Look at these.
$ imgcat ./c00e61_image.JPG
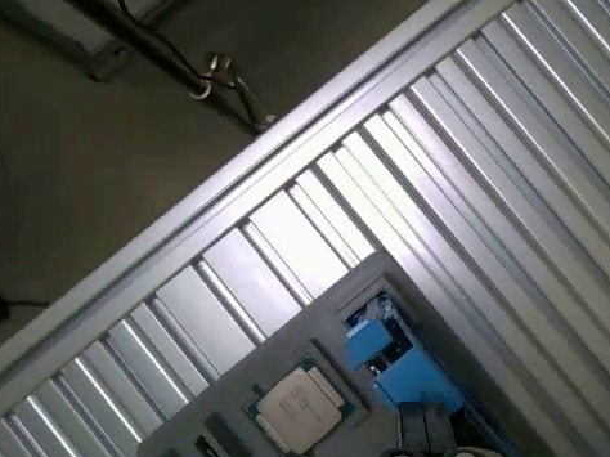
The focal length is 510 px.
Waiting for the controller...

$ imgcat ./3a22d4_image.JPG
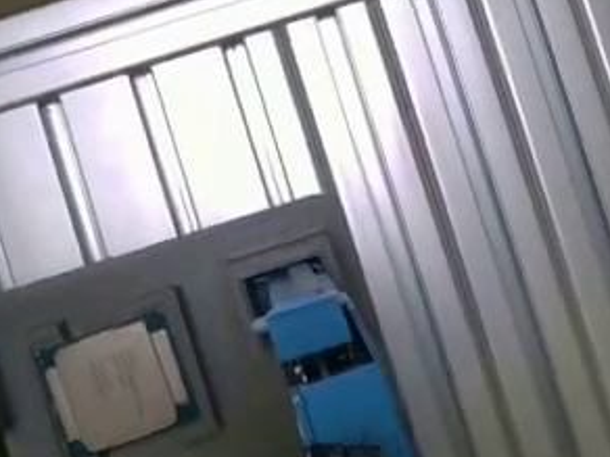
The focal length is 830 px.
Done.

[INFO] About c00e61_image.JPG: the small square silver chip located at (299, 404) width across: 4.9 cm
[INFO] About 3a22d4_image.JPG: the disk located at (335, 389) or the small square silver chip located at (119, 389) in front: the disk
